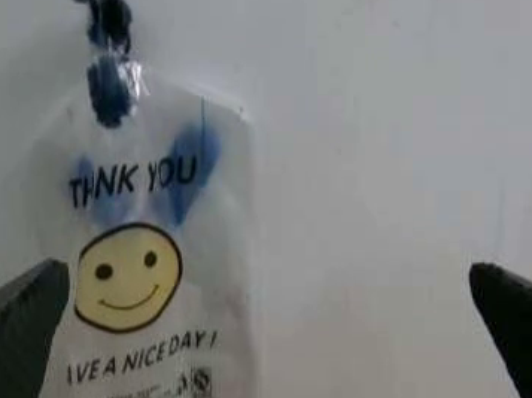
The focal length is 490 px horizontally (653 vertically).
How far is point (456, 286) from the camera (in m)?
0.54
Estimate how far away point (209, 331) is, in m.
0.57
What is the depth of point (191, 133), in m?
0.53
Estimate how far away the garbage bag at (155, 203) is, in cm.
56.4
